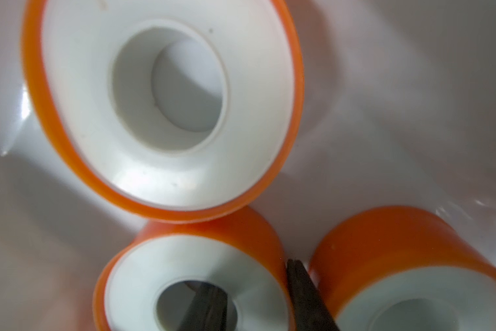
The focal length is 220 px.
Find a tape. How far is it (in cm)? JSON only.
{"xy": [227, 252], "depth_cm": 7.1}
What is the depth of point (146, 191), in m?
0.07
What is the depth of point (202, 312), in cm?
6.6
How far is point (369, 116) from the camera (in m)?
0.08
